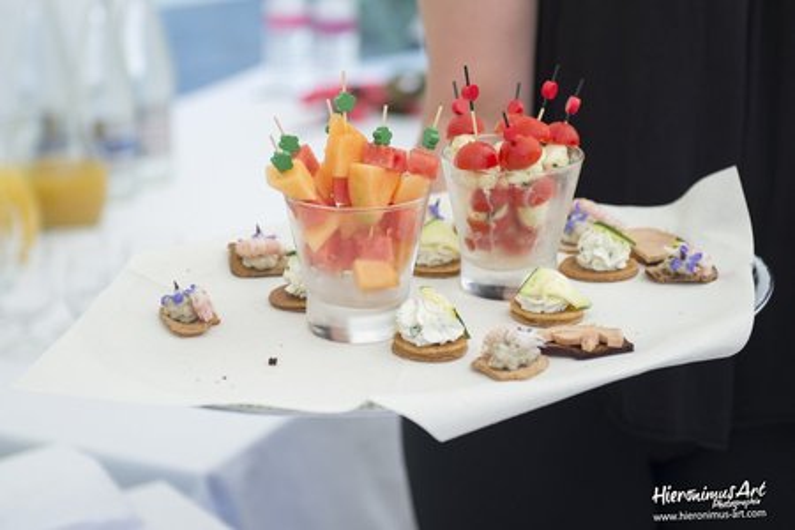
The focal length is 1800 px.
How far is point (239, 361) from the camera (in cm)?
95.1
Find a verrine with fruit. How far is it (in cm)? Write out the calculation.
Location: (355, 221)
Opposite edges: (343, 82), (355, 341)
Size in the image = √((355 − 343)² + (341 − 82)²) = 259 px
Physical size ≈ 14.2 cm
Distance = focal length × physical size / size in the image = 1800 × 14.2 / 259 = 98.7 cm
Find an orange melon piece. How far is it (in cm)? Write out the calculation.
Location: (294, 182)
Opposite edges: (267, 170), (318, 196)
Size in the image = √((318 − 267)² + (196 − 170)²) = 57 px
Physical size ≈ 3.1 cm
Distance = focal length × physical size / size in the image = 1800 × 3.1 / 57 = 97.9 cm
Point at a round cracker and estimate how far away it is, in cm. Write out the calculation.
Location: (598, 274)
Opposite edges: (559, 269), (636, 272)
Size in the image = √((636 − 559)² + (272 − 269)²) = 77 px
Physical size ≈ 4.6 cm
Distance = focal length × physical size / size in the image = 1800 × 4.6 / 77 = 107.5 cm
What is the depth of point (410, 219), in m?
0.988
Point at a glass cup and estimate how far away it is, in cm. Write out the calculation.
Location: (507, 221)
Opposite edges: (469, 292), (569, 147)
Size in the image = √((569 − 469)² + (292 − 147)²) = 176 px
Physical size ≈ 10.2 cm
Distance = focal length × physical size / size in the image = 1800 × 10.2 / 176 = 104.3 cm
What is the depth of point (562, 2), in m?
1.177
